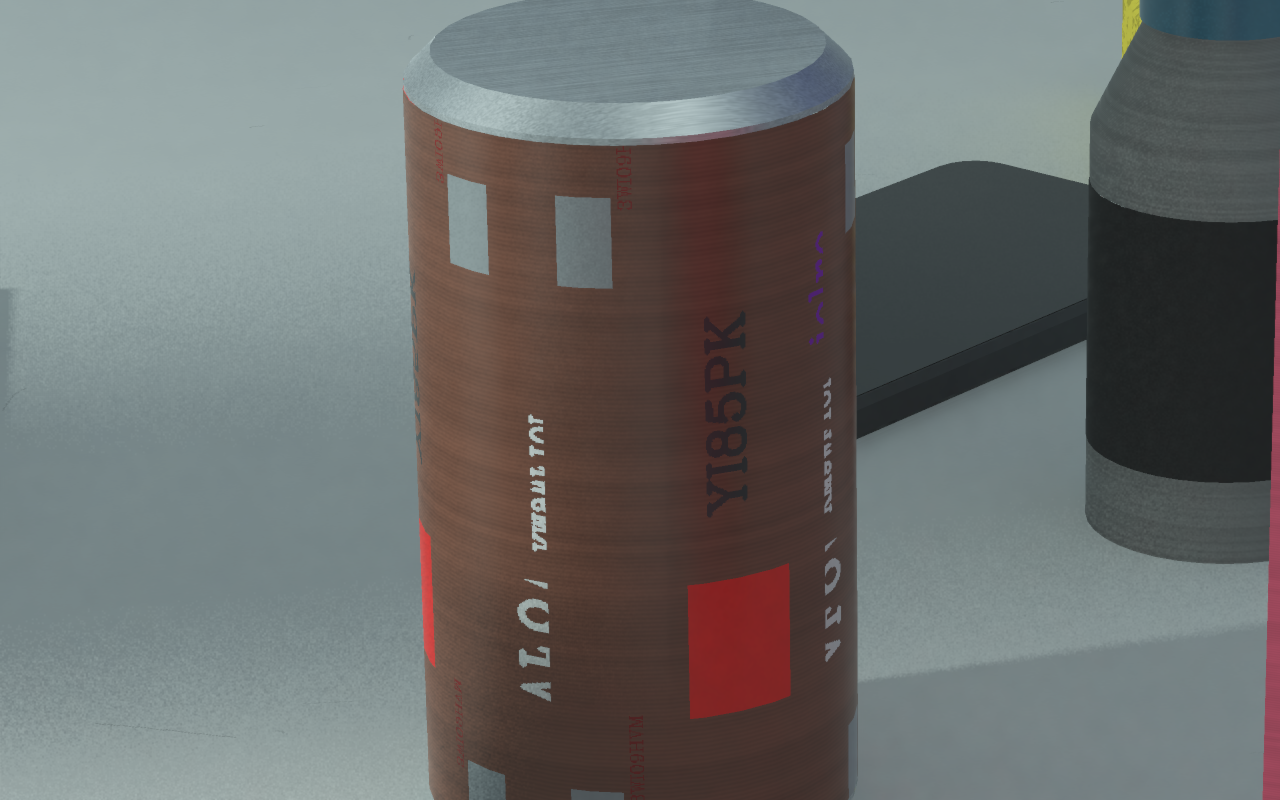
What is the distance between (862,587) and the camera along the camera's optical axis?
0.850 meters

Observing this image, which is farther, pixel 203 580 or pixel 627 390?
pixel 203 580

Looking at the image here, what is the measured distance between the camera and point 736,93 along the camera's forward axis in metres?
0.705

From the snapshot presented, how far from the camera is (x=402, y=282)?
39.48 inches

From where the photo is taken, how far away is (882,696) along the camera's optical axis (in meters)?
0.807

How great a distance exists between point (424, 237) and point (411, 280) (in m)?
0.013

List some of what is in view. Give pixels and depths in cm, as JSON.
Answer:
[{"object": "can", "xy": [635, 401], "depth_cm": 71.3}]

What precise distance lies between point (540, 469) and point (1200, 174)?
16.4 cm

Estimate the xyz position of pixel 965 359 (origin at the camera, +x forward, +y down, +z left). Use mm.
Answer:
(934, -8, -61)

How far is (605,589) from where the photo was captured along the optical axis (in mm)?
723

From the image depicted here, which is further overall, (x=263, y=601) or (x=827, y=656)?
(x=263, y=601)

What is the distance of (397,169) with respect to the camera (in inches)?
42.20

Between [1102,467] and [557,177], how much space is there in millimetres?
192

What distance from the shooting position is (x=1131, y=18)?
109.3 centimetres

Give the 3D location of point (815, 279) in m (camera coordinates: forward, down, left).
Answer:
(0.720, -0.017, -0.025)

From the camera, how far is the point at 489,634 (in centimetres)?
73.4

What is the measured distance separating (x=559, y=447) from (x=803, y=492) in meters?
0.038

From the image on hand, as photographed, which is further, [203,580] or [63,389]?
[63,389]
